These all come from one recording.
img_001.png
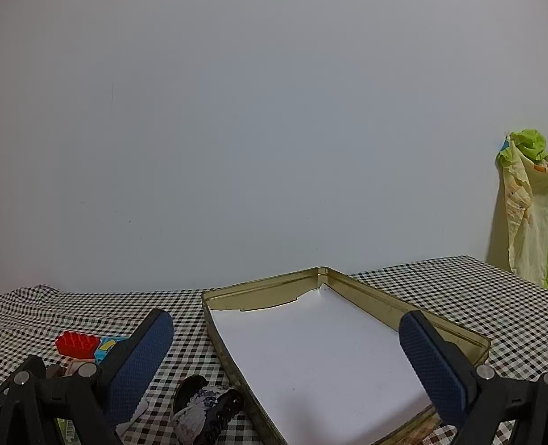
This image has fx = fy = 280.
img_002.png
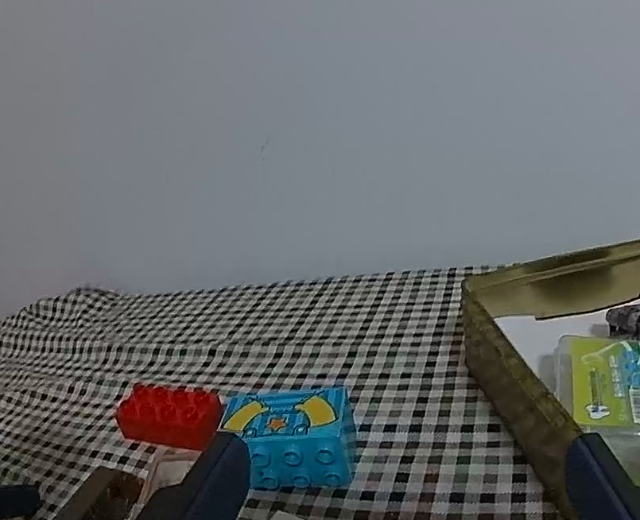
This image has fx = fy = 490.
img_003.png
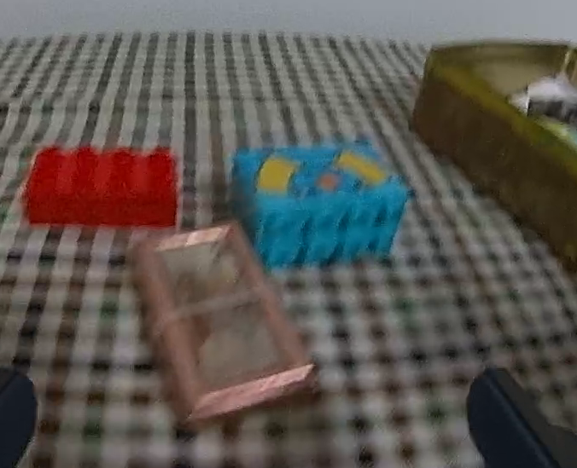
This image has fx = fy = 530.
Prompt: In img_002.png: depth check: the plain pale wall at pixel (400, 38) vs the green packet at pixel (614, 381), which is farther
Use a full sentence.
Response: Depth comparison of the plain pale wall at pixel (400, 38) and the green packet at pixel (614, 381): the farther is the plain pale wall.

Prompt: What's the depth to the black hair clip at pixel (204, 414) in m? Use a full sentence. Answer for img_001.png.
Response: The black hair clip at pixel (204, 414) is at a depth of 0.192 m.

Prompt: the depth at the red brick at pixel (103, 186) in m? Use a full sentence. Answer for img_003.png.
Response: The distance from the camera to the red brick at pixel (103, 186) is 0.195 m.

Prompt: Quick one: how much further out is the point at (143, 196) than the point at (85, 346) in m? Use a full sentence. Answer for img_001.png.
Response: The offset in depth of the point at (143, 196) relative to the point at (85, 346) is 0.205 m.

